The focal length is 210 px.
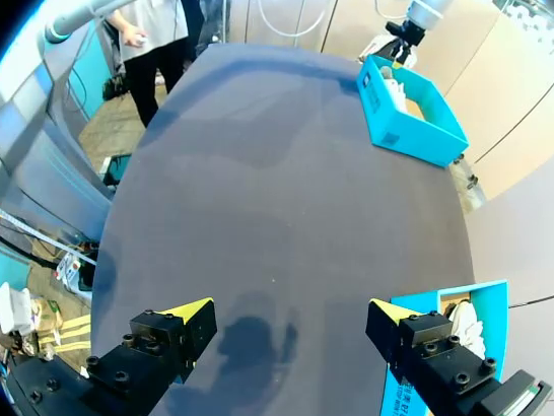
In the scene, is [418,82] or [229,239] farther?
[418,82]

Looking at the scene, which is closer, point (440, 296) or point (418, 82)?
point (440, 296)

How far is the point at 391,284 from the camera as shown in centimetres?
38.1

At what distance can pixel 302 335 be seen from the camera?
0.330m

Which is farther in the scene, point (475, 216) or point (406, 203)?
point (475, 216)

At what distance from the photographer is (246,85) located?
606 mm

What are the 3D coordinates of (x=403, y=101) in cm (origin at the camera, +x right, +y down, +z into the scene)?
(39.1, -34.9, 53.3)

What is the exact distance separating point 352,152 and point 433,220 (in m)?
0.289

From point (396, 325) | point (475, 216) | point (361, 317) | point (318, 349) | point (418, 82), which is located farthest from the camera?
point (475, 216)

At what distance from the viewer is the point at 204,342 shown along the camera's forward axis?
0.307ft

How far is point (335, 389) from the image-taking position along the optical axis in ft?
0.928

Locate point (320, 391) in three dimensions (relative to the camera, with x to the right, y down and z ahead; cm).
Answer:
(7.4, 33.7, 28.1)

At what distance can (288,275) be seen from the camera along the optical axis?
14.79 inches

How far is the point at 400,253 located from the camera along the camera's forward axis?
41.2cm

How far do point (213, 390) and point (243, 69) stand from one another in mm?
916

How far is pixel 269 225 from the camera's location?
41.4 centimetres

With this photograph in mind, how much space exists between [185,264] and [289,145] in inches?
13.96

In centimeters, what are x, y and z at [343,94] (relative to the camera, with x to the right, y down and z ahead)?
(21.9, -39.4, 63.7)

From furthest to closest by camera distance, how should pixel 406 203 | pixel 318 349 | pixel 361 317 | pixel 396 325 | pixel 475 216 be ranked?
1. pixel 475 216
2. pixel 406 203
3. pixel 361 317
4. pixel 318 349
5. pixel 396 325

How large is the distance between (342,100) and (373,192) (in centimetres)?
34.8

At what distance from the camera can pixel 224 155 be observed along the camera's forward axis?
1.564 ft

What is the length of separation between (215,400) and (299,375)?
16.8cm

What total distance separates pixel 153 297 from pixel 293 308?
26.7cm
